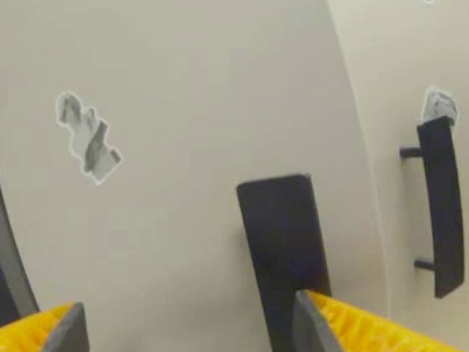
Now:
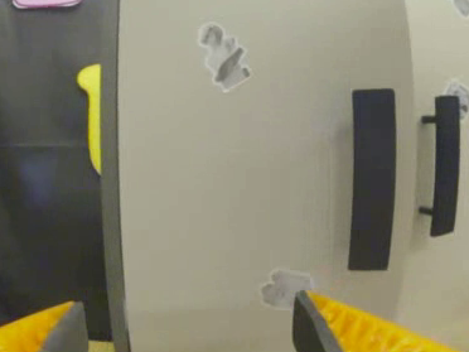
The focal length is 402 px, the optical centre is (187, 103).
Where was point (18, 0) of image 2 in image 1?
out of view
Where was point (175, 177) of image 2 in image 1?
[81, 283]
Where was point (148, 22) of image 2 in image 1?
[8, 96]
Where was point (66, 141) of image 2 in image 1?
hidden
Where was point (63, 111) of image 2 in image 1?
hidden
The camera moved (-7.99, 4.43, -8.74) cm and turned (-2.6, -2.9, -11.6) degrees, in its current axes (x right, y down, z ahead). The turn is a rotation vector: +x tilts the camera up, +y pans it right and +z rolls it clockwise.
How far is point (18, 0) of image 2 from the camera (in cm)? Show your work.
Same point in image 1: out of view, so can't triangulate
Depth by eye ≈ 93.0 cm
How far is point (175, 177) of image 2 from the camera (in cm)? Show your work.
Same point in image 1: (81, 283)
Lens distortion: too large to triangulate
Depth by eye ≈ 35.7 cm
